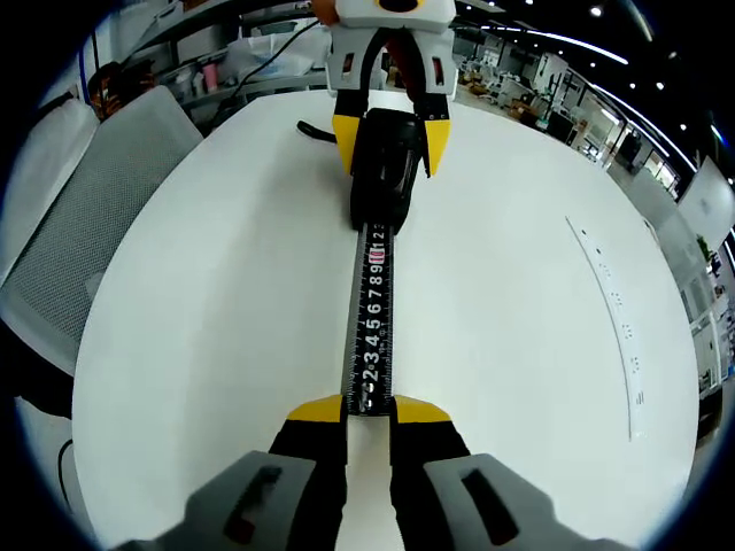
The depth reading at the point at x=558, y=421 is 12.1 cm.
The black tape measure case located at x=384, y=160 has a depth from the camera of 14.8 cm.
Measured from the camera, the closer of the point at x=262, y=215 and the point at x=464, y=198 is the point at x=262, y=215.
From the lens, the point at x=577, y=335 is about 16.0 cm away.
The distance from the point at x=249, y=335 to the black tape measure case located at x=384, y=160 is 14.6 cm.
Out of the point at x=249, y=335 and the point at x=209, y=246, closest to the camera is the point at x=249, y=335.
